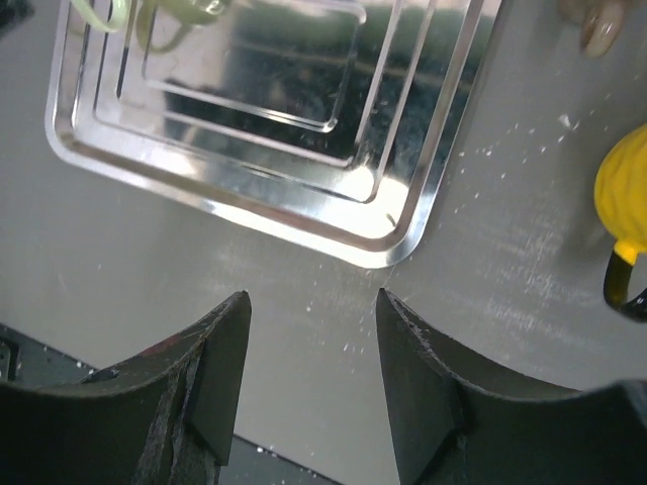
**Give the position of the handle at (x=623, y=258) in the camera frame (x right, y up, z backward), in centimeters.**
(17.5, -0.7, -22.9)

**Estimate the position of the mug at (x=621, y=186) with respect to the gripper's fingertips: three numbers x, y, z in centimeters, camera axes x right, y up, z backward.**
(16.0, 5.1, -5.7)

